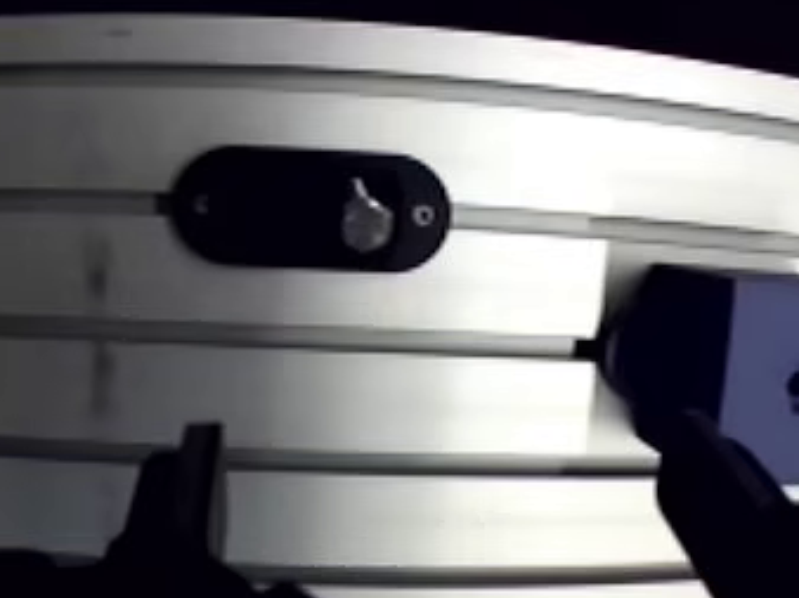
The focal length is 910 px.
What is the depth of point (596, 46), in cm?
33.8
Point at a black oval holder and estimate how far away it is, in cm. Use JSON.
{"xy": [261, 206], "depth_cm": 33.3}
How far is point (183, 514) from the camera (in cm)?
13.4
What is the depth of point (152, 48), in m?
0.335
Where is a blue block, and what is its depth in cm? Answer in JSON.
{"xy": [757, 348], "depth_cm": 28.6}
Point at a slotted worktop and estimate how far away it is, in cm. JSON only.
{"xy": [1, 388], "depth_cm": 35.5}
